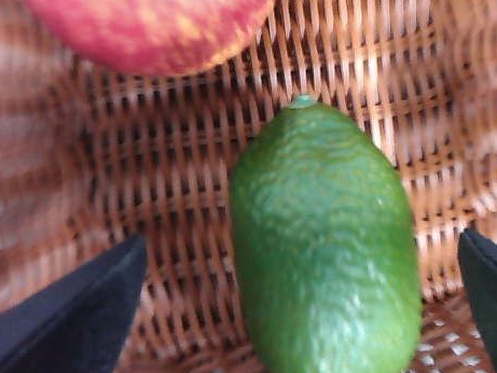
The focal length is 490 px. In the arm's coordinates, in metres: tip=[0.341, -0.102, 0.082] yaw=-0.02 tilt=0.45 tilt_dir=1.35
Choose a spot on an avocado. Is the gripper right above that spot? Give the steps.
Avocado: at (323, 245)
Where the gripper would land: (308, 245)
Offset right in the picture: about 0.003 m
Offset up in the picture: about 0.000 m
Picture right, in the arm's axes = (cos(yaw), sin(yaw)) = (cos(-0.02), sin(-0.02)) = (1.000, -0.020)
Picture up, in the arm's axes = (-sin(yaw), cos(yaw)) = (0.020, 1.000)
Move = offset right * picture right + offset up * picture up = 0.003 * (1.000, -0.020) + 0.000 * (0.020, 1.000) = (0.003, 0.000) m
Target = tip + move = (0.341, -0.102) + (0.003, 0.000) = (0.344, -0.102) m
Length of the move = sqrt(0.003^2 + 0.000^2) = 0.003 m
Lined up (within 0.02 m)? 0.003 < 0.02, so yes
